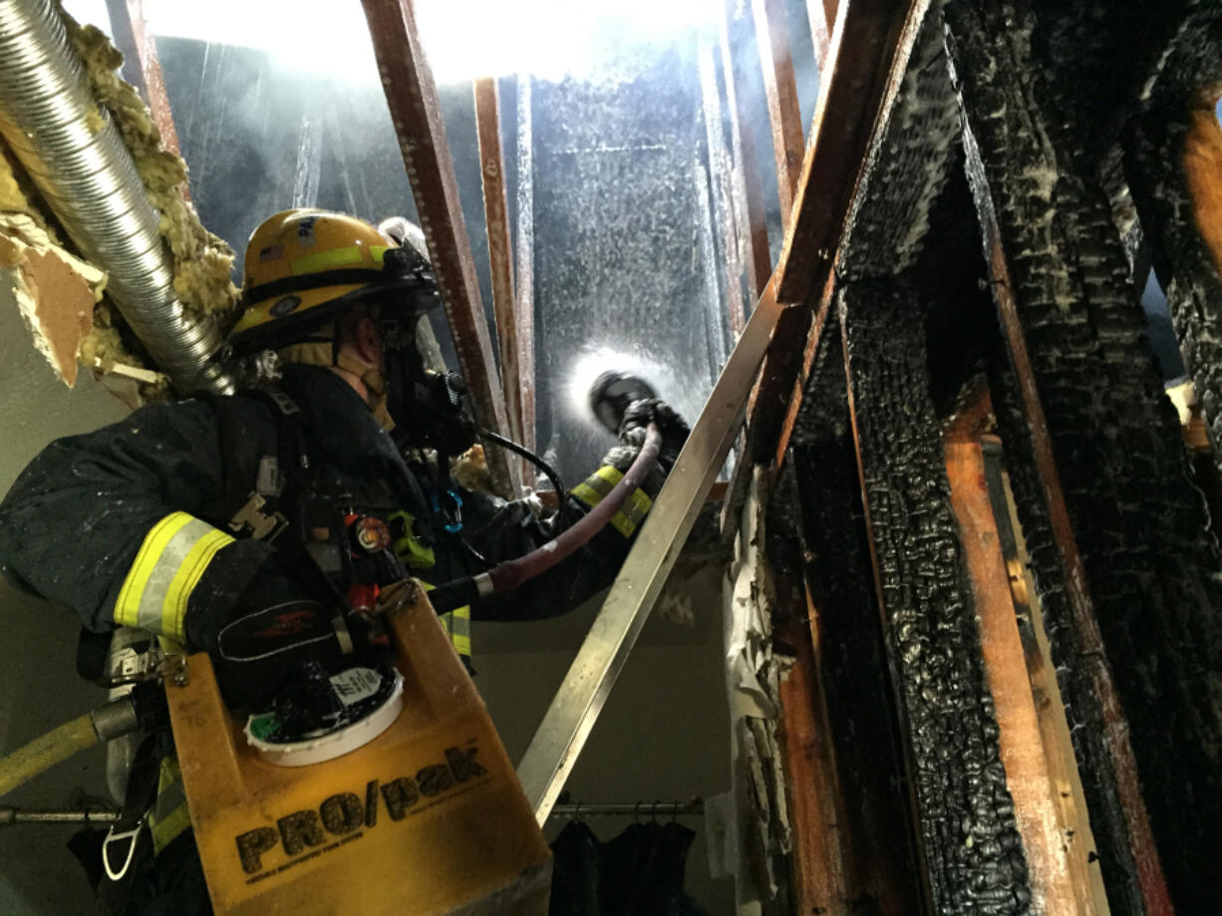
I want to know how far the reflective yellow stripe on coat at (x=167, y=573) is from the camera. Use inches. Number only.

47.9

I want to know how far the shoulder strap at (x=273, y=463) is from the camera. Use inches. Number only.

57.2

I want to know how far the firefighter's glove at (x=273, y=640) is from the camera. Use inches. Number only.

45.7

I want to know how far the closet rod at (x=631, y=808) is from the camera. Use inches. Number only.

81.8

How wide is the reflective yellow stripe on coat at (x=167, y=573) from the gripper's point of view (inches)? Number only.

3.3

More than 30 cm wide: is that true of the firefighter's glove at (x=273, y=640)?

No

